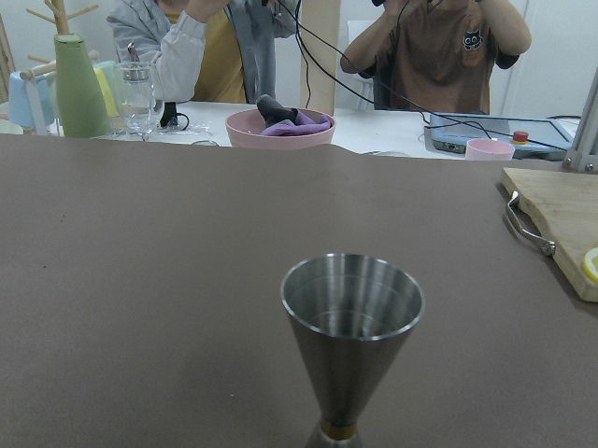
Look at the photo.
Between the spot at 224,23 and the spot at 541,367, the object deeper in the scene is the spot at 224,23.
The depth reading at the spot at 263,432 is 23 centimetres.
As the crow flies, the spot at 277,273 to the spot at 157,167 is 28 centimetres.
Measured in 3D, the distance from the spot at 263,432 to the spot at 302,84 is 102 centimetres.
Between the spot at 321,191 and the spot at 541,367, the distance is 29 centimetres.
